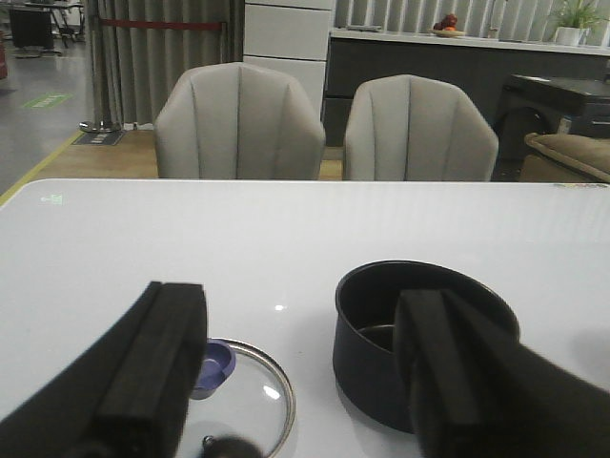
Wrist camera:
Input: For this photo, is the surface at [229, 291] or the surface at [284, 202] closer to the camera?
Output: The surface at [229, 291]
Input: What is the direct line distance between the surface at [229, 291] and the surface at [255, 25]?
Output: 2266 millimeters
Input: how far away is the surface at [306, 151] from the camera in this shot
Output: 1262 millimeters
